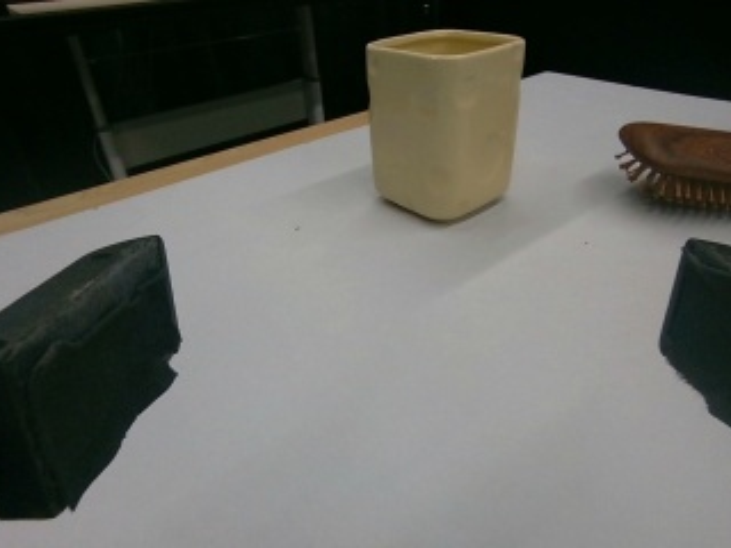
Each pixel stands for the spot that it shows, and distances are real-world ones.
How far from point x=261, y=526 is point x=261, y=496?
11 millimetres
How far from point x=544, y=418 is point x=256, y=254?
204 millimetres
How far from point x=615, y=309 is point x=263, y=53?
1865 millimetres
